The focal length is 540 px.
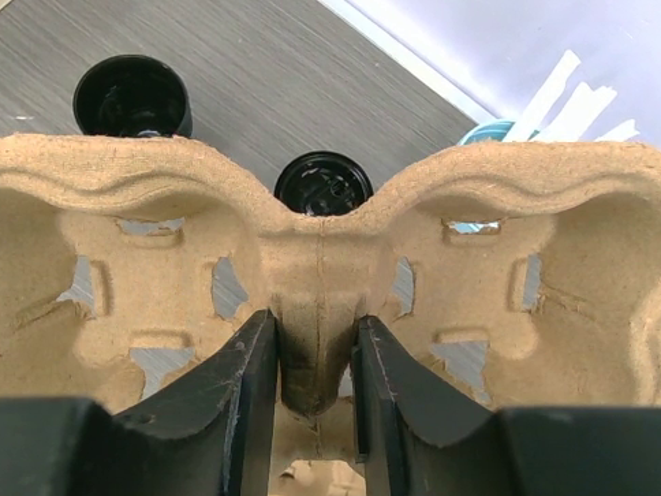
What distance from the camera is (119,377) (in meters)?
0.177

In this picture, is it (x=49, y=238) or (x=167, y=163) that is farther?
(x=49, y=238)

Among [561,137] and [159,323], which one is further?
[561,137]

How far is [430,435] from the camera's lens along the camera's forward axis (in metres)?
0.065

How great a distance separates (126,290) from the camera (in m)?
0.173

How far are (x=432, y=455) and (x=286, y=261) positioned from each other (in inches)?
3.56

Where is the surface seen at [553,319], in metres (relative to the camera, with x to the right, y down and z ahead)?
(0.072, 0.023, 0.173)

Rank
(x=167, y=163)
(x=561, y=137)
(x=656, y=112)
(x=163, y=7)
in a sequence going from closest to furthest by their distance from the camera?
(x=167, y=163), (x=561, y=137), (x=656, y=112), (x=163, y=7)

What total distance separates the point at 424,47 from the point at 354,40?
84mm

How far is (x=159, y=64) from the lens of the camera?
1.443 feet

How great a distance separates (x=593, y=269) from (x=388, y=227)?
7.1 centimetres

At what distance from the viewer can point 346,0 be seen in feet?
2.135

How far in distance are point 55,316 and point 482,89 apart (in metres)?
0.583

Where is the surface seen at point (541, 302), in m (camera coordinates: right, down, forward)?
(0.072, 0.019, 0.181)

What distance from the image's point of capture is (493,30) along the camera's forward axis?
1.864 feet

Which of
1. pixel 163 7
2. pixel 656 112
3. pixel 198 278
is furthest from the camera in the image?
pixel 163 7

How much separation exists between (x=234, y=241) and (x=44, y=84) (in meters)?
0.503

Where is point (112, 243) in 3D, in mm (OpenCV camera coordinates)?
(-68, -1, 167)

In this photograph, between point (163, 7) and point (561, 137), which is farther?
point (163, 7)

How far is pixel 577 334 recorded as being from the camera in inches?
6.47

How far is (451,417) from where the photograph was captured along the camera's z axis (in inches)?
3.00

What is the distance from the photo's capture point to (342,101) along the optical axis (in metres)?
0.609

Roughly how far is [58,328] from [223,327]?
0.170 feet
